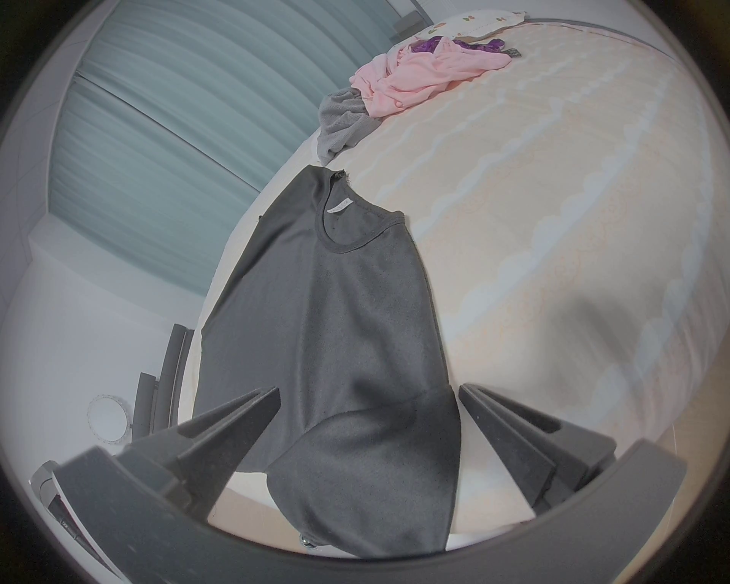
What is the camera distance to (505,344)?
3.21 inches

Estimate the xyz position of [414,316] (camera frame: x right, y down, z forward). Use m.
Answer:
(0.028, 0.014, 0.110)

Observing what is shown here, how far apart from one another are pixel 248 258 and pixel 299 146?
132.5 centimetres

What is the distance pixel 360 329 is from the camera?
13.1 cm

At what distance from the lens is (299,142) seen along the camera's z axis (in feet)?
3.897

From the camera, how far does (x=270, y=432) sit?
0.148 m

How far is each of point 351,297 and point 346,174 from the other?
0.223 metres

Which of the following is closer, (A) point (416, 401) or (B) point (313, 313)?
(A) point (416, 401)

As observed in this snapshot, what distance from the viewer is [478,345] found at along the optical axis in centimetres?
9.0

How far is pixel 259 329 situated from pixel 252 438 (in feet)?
0.664

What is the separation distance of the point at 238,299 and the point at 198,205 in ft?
5.632

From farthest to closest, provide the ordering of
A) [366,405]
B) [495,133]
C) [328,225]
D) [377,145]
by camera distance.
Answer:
[377,145] > [328,225] > [495,133] > [366,405]

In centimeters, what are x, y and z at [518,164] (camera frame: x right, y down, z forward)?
(11.4, -9.5, 10.8)

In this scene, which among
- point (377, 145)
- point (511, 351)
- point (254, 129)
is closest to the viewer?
point (511, 351)

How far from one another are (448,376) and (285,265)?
0.247 meters

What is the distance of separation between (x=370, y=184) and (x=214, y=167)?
67.80 inches

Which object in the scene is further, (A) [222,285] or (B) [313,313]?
(A) [222,285]

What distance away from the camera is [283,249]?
0.299m

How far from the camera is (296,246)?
10.59 inches

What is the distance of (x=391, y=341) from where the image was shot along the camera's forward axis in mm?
111

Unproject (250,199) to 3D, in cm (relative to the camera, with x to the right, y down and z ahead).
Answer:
(-96.0, -78.3, 142.4)

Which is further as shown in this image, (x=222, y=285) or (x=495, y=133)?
(x=222, y=285)

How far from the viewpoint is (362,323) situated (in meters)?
0.132
